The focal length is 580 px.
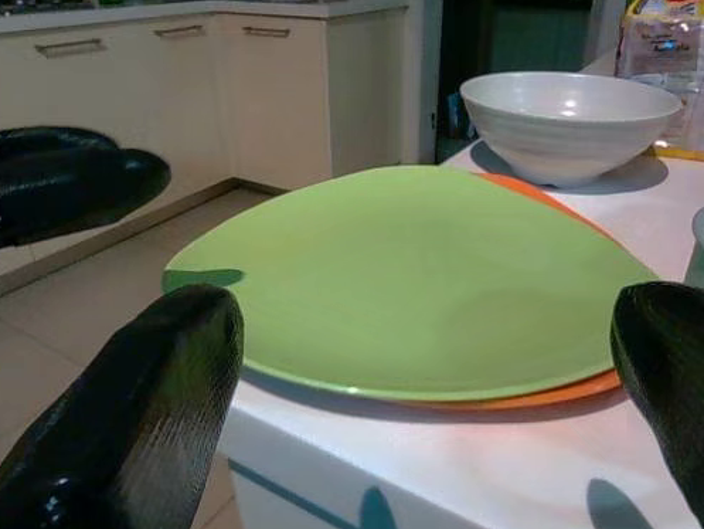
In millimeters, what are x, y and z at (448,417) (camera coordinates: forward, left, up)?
(211, -36, -57)

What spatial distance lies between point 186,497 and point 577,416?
16.9cm

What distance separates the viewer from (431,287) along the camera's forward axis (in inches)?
11.34

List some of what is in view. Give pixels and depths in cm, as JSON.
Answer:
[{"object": "orange plate", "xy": [558, 390], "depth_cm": 20.4}]

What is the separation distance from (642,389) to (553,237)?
0.239 metres

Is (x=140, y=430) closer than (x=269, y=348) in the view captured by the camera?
Yes

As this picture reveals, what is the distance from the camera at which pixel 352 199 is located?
0.363m

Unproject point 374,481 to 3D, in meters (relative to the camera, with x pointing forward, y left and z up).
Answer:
(0.191, -0.007, -0.073)

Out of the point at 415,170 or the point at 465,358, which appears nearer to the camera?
the point at 465,358

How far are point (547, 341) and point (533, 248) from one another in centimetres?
9.0

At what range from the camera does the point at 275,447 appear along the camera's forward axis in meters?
0.215

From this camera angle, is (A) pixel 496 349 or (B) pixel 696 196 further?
(B) pixel 696 196

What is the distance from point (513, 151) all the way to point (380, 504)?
29.1 cm

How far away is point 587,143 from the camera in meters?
0.374

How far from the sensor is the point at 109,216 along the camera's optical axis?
0.677 ft

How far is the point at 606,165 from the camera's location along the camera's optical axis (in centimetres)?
38.9

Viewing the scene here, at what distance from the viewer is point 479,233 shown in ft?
1.097

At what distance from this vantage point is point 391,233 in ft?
1.112
